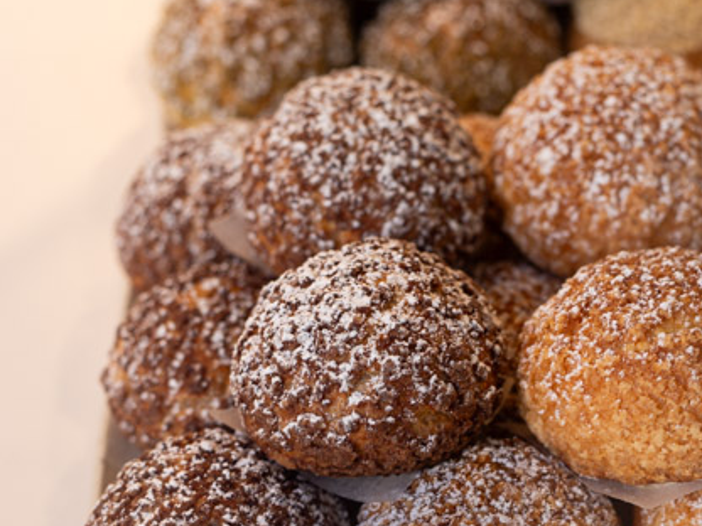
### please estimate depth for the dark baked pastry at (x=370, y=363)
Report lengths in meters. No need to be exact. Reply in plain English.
The distance from the camera to the dark baked pastry at (x=370, y=363) is 0.52m.

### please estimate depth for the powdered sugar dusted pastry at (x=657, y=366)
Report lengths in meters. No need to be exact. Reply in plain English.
The distance from the camera to the powdered sugar dusted pastry at (x=657, y=366) is 0.52m.

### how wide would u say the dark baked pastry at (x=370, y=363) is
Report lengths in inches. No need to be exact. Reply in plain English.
The estimated width of the dark baked pastry at (x=370, y=363) is 3in.

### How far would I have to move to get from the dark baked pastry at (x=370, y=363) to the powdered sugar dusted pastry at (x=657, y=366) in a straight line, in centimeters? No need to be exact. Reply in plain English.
The direct distance between the dark baked pastry at (x=370, y=363) and the powdered sugar dusted pastry at (x=657, y=366) works out to 7cm.

